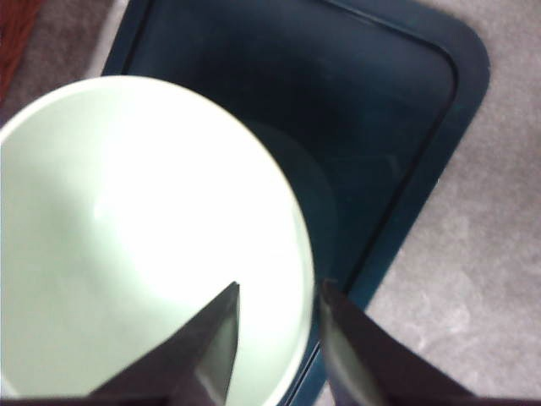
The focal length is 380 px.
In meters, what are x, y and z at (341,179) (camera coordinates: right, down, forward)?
(0.028, -0.010, 0.169)

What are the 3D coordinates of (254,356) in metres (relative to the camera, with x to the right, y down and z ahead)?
(-0.009, 0.058, 0.143)

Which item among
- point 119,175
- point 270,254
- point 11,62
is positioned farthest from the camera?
point 11,62

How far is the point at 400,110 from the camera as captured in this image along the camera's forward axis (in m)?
0.161

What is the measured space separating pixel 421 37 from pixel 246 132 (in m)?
0.087

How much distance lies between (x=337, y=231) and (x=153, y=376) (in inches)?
4.44

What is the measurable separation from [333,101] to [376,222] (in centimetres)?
5.6

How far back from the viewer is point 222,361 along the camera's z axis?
0.097 m

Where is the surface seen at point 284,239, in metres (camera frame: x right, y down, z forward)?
(0.002, 0.013, 0.135)

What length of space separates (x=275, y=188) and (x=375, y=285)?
75 millimetres

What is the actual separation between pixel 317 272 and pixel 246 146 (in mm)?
78

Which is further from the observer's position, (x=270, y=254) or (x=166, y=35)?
(x=166, y=35)

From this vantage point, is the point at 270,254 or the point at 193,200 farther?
the point at 193,200

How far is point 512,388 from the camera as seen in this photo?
0.537ft

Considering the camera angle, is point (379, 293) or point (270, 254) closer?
point (270, 254)

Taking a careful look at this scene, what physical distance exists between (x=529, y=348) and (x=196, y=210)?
155 millimetres

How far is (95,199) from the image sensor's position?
0.177 m

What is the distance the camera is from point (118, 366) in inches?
6.58

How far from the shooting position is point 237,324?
0.378 ft

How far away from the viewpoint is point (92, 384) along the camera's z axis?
159mm

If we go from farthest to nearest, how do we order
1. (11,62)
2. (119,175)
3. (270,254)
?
(11,62) → (119,175) → (270,254)

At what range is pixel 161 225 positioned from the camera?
0.180 metres

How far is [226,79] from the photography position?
178mm
